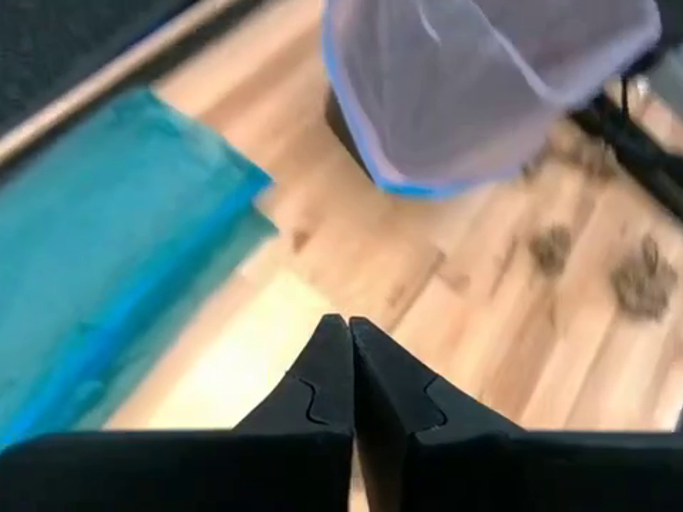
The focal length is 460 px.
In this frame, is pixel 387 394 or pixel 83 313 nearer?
pixel 387 394

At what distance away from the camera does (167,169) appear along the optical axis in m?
0.42

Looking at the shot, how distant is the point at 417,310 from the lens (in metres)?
0.52

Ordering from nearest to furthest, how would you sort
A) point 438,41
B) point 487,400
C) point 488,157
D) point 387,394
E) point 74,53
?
point 387,394
point 438,41
point 488,157
point 487,400
point 74,53

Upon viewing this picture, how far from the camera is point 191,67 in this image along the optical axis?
500mm

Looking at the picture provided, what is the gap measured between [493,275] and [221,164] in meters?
0.35

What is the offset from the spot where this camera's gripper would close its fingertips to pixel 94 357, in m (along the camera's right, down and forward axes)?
(-0.201, 0.062, 0.246)

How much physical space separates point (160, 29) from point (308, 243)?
1.611 ft

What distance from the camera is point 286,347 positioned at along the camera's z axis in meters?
0.45

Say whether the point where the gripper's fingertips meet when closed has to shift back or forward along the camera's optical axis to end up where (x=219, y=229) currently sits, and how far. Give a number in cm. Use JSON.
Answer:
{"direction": "forward", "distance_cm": 31.0}

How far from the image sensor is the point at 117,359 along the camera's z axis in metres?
0.37

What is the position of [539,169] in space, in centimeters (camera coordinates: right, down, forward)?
(27.5, -12.0, 65.9)

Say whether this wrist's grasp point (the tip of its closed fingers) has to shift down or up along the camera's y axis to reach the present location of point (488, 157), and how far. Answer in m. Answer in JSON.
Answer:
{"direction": "up", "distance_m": 0.105}

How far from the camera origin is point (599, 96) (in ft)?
2.39

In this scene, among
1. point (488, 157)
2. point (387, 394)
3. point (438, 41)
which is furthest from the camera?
point (488, 157)

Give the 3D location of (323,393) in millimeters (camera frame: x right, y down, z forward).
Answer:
(-3, 20, 68)

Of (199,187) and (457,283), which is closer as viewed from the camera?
(199,187)

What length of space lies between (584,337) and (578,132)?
0.31 meters

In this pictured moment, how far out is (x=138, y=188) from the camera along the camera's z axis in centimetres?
41.2

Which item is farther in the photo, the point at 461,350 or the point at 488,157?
the point at 461,350

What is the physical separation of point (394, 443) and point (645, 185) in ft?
2.68

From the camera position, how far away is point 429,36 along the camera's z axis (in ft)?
1.13

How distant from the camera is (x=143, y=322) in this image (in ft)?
1.25

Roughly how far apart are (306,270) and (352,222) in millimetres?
81

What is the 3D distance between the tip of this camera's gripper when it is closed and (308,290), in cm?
36.5

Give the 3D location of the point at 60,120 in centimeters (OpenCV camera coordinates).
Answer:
(-26.3, -12.7, 41.2)

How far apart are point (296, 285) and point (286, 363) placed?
7.9 cm
